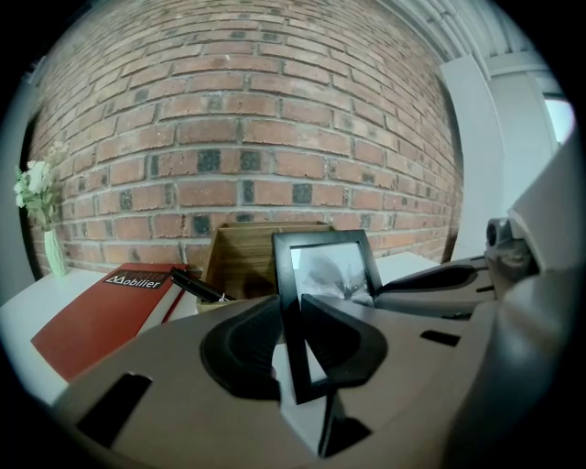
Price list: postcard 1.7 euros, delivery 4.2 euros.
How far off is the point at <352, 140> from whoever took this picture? Approximately 0.272 m
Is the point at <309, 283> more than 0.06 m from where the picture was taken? Yes
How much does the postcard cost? The postcard costs 1.7 euros.
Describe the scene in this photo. A wrist or gripper camera looks across a white surface set against a red brick wall. A red book, a brown wooden box and a black picture frame are in front of the wall, with white flowers in a pale vase on the left. The dark tips of a gripper are in the foreground.
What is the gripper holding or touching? It appears to be gripping a black picture frame.
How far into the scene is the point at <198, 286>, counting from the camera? Approximately 0.100 m
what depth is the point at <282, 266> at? Approximately 0.118 m
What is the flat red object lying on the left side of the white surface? A red book
